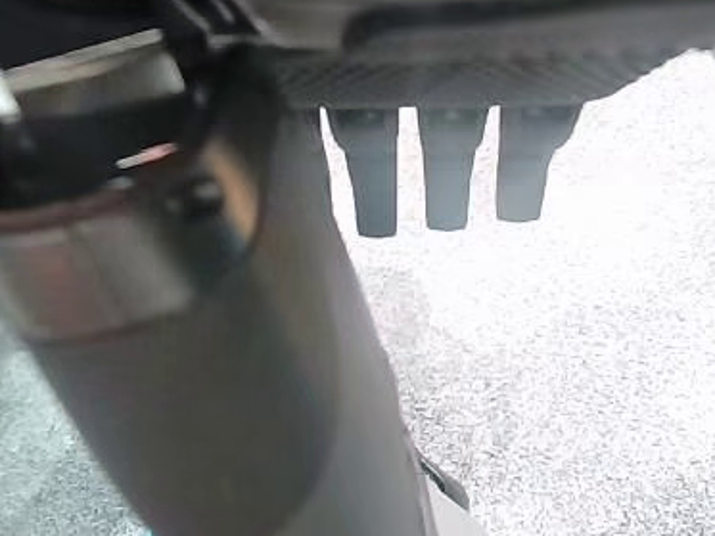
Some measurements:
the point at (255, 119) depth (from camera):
2.4 in
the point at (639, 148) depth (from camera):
24.0 in
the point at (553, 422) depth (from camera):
21.8 in
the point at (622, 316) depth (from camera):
22.4 in
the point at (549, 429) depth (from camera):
21.7 in
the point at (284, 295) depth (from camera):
2.6 in
